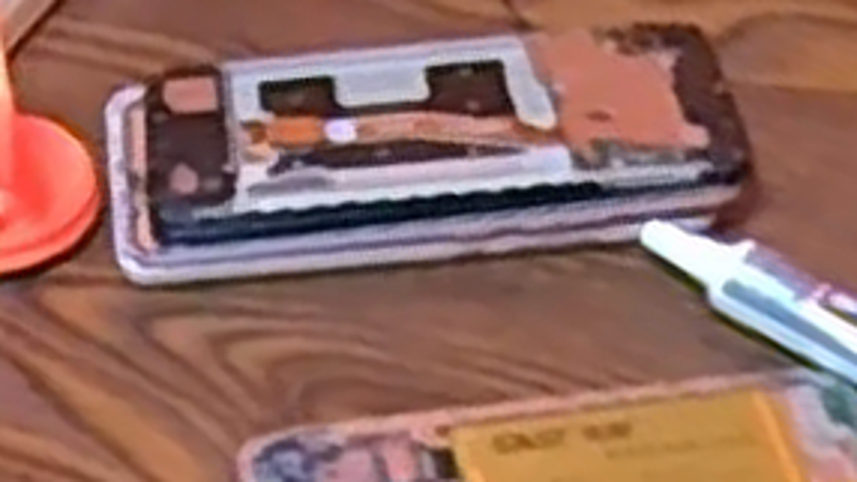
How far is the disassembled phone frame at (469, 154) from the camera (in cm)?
56.3
